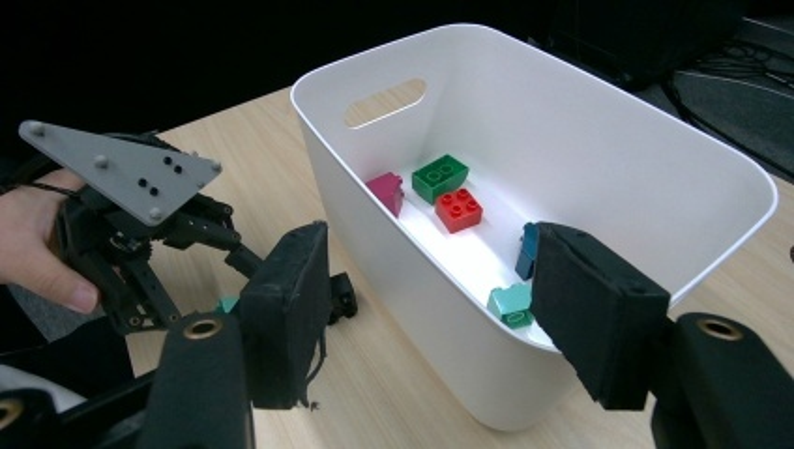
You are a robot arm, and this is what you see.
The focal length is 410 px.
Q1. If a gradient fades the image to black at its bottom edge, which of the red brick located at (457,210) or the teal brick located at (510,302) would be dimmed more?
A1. the teal brick

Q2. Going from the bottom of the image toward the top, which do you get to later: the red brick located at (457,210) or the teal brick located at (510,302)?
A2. the red brick

